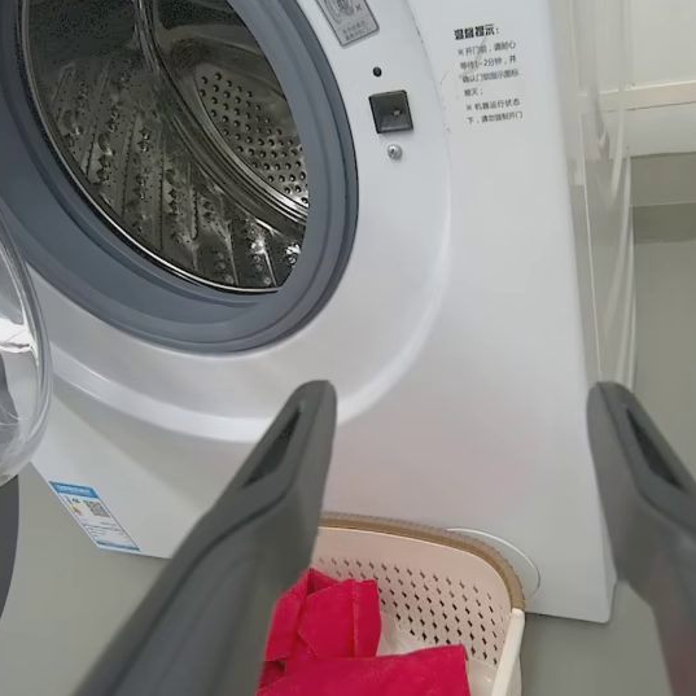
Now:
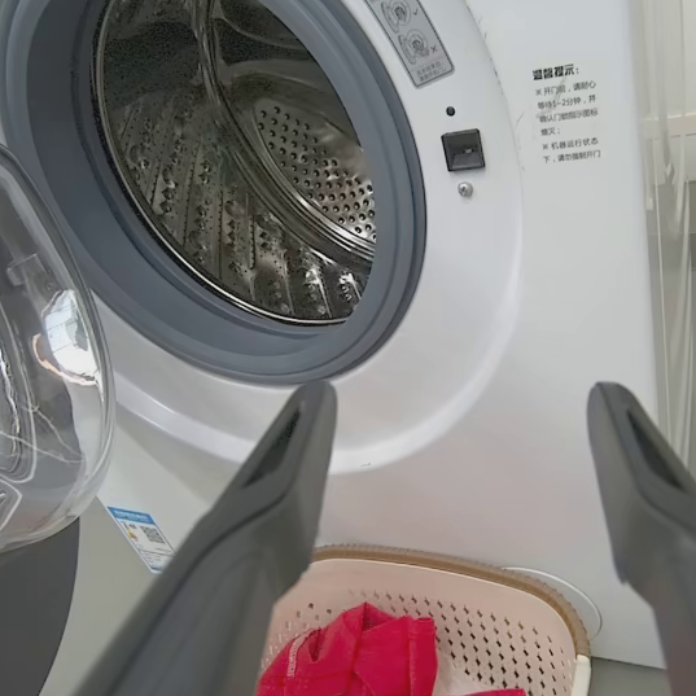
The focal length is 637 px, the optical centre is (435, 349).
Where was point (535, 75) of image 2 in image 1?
[457, 35]
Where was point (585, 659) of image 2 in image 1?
[520, 612]
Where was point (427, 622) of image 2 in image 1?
[370, 585]
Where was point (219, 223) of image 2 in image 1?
[159, 192]
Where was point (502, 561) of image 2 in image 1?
[443, 523]
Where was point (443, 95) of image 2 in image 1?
[369, 55]
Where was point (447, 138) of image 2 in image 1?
[375, 99]
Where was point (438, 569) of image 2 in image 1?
[381, 532]
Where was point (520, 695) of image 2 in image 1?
[461, 651]
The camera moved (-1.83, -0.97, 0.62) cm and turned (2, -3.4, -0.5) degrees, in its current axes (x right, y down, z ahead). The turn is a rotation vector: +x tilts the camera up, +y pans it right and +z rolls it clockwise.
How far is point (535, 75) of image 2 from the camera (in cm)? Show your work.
Match in image 1: (457, 35)
Lens distortion: small
Corrected for the turn = (457, 35) rotated by (-2, 3.4, 0.5) degrees = (497, 61)
Disparity in x = 497 − 535 = -38 px
Pixels from centre = 497 − 435 = 62 px
Depth = (focal length × move right − pixels from centre × move ahead) / disparity = (637 × (-1.83) − 62 × 0.62) / (-38) = (-1165.71 − 38.44) / (-38) = -1204.15 / (-38) = 31.7 cm
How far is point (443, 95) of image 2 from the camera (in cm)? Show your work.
Match in image 1: (369, 55)
Lens distortion: small
Corrected for the turn = (369, 55) rotated by (-2, 3.4, 0.5) degrees = (410, 82)
Disparity in x = 410 − 443 = -33 px
Pixels from centre = 410 − 435 = -25 px
Depth = (focal length × move right − pixels from centre × move ahead) / disparity = (637 × (-1.83) − (-25) × 0.62) / (-33) = (-1165.71 − (-15.5)) / (-33) = -1150.21 / (-33) = 34.9 cm
